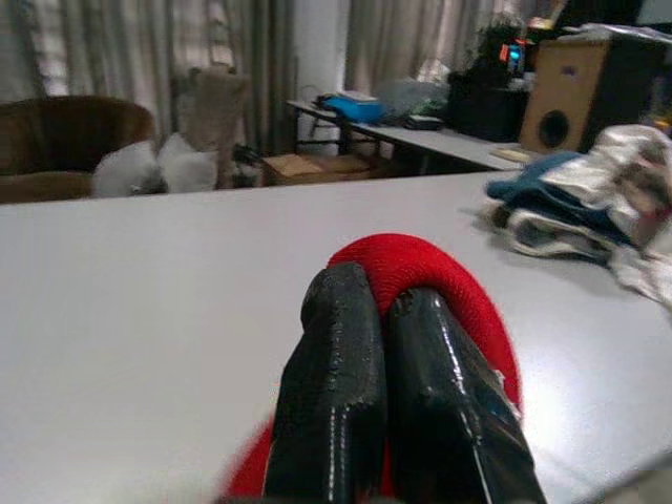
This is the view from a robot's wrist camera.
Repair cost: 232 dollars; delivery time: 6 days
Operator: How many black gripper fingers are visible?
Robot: Two gripper fingers.
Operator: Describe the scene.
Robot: A black gripper holds a red knitted item over a white table, with a pile of clothes on the right. Behind the table are a brown chair, pale plastic bags, a cardboard box and another table with assorted items on it. Curtains hang along the back of the room.
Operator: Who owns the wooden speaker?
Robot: I can't tell from the photo who owns the speaker.
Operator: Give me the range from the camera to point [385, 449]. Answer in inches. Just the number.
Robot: 2.6
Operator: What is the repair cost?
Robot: The repair cost is 232 dollars.
